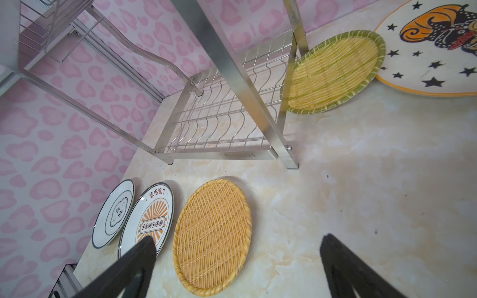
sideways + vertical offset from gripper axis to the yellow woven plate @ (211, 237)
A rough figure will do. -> The gripper should go 2 inches left and 7 inches down.
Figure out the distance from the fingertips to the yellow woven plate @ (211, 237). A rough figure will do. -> 9 inches away.
